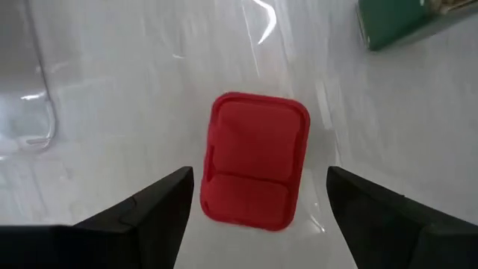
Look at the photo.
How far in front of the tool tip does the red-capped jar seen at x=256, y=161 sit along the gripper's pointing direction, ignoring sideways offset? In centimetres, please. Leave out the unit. 0.6
